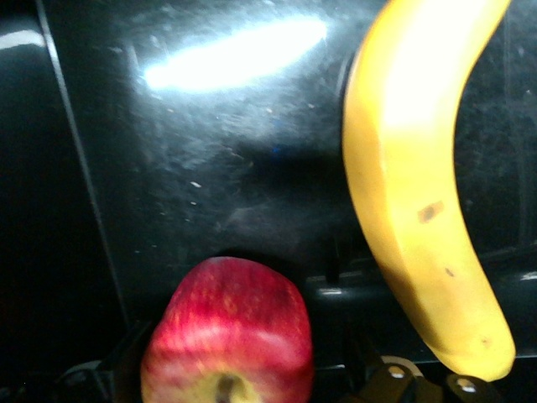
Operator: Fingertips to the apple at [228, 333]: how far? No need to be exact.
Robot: The apple at [228, 333] is 0.05 meters away.
